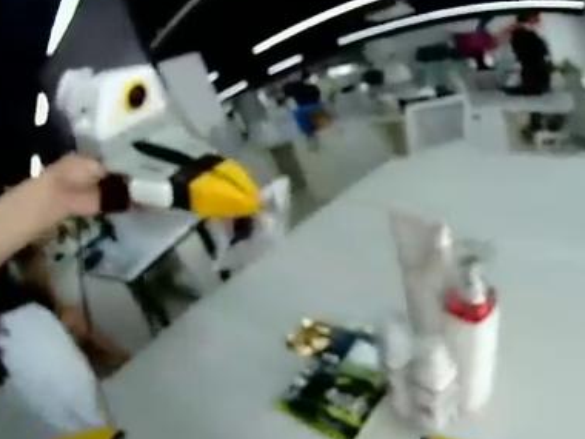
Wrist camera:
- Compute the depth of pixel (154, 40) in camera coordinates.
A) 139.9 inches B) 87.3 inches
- A
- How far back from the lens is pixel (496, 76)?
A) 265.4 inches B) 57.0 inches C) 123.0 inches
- C
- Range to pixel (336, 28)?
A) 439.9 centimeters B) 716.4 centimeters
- A
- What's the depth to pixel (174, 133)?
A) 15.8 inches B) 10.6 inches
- B
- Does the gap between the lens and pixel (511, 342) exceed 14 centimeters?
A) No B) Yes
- B
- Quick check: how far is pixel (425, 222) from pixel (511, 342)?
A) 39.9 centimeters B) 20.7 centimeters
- B
